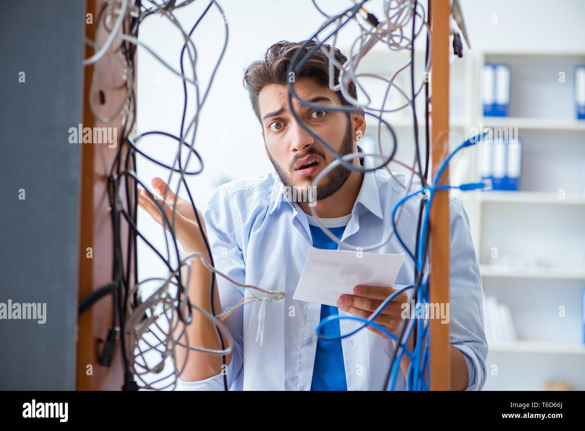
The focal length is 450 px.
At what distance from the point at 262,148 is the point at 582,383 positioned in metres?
2.35

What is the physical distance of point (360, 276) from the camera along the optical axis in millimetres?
802

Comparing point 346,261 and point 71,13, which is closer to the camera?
point 71,13

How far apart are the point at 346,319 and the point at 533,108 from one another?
2.23 metres

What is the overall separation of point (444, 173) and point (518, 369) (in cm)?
250

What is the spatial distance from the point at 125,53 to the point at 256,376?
0.81 meters

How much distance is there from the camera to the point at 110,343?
0.65 m

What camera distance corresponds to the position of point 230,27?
2.78 metres

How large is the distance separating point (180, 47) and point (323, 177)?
2.00 meters

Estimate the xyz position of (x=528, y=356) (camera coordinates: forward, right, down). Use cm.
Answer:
(265, 140, 84)

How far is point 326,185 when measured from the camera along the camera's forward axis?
4.32 ft

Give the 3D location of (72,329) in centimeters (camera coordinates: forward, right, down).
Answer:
(59, -29, 15)

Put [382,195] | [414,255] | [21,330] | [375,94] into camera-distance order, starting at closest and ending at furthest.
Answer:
[21,330] → [414,255] → [382,195] → [375,94]

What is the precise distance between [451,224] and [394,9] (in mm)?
693

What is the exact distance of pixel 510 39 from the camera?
9.18 ft

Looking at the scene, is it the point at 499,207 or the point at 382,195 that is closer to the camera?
the point at 382,195

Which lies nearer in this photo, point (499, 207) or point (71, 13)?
point (71, 13)

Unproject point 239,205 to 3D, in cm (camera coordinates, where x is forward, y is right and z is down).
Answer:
(139, -17, -3)

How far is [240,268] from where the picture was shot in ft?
4.15

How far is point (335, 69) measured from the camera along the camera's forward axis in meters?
1.40

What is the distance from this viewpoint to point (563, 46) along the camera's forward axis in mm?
2758

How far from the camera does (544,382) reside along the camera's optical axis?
8.59 feet

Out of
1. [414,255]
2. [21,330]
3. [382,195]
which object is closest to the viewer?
[21,330]
